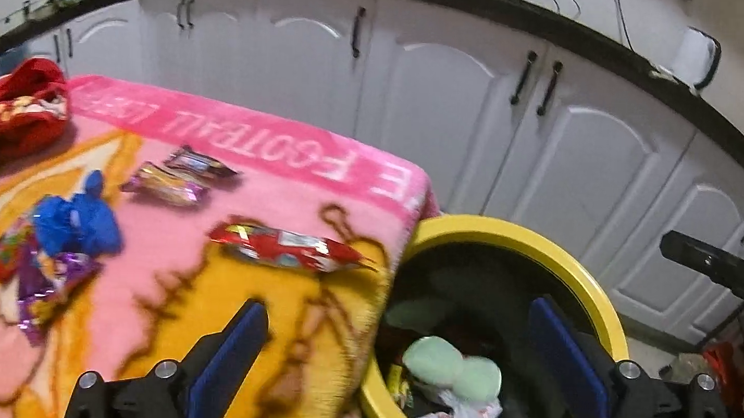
Operator: Which vertical direction in the image is the red wrapper from the yellow-rimmed bin seen at <611, 317>? Answer up or down. Return JSON.
Robot: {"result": "up"}
Operator: Is the red wrapper on the right-hand or left-hand side of the yellow-rimmed bin seen at <611, 317> in this picture? Return JSON.
Robot: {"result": "left"}
Operator: Compared with 4 cm, is the red wrapper wider? Return JSON.
Robot: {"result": false}
